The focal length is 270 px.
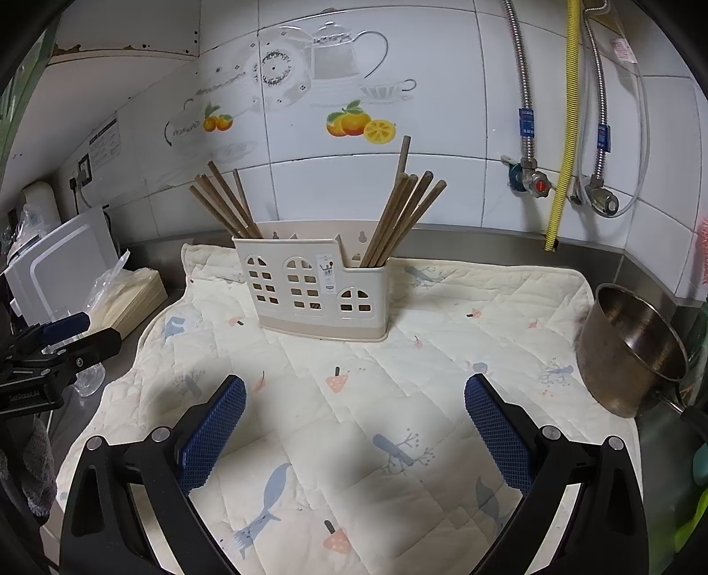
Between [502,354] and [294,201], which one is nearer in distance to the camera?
[502,354]

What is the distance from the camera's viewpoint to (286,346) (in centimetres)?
35.4

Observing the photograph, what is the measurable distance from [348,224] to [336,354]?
16.2 centimetres

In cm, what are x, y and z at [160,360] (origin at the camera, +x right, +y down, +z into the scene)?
(-29.0, 8.9, 32.8)

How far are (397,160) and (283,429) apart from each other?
37.1 centimetres

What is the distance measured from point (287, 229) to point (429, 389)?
268 mm

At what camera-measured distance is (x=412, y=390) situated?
11.05 inches

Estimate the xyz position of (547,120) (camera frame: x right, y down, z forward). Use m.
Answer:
(0.282, -0.263, 0.253)

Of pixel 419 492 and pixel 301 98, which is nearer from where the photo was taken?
pixel 419 492

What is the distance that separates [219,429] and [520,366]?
0.33 meters

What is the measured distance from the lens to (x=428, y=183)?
196 mm

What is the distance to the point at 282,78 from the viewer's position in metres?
0.30

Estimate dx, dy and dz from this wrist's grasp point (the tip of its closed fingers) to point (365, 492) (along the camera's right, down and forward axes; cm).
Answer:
(0.9, 12.6, 6.1)

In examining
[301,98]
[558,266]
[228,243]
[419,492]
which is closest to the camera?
[419,492]

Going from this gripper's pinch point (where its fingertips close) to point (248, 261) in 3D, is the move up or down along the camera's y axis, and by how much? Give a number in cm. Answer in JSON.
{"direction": "up", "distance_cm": 8.7}

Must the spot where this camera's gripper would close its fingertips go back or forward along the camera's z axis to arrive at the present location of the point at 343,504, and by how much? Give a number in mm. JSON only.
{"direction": "forward", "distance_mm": 51}

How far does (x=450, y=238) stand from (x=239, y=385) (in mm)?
354

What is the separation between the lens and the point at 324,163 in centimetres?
37.0

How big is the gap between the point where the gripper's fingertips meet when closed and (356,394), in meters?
0.17

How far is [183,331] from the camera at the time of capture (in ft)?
1.26

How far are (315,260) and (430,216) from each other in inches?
7.90

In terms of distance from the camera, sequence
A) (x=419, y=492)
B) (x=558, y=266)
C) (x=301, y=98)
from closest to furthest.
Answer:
(x=419, y=492)
(x=301, y=98)
(x=558, y=266)

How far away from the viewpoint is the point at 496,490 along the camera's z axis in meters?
0.17

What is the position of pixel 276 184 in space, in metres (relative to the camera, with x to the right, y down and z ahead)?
(-0.124, -0.189, 0.400)

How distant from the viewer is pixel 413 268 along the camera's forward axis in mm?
401

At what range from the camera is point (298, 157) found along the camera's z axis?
0.37m

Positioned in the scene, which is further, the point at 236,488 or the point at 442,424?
the point at 442,424
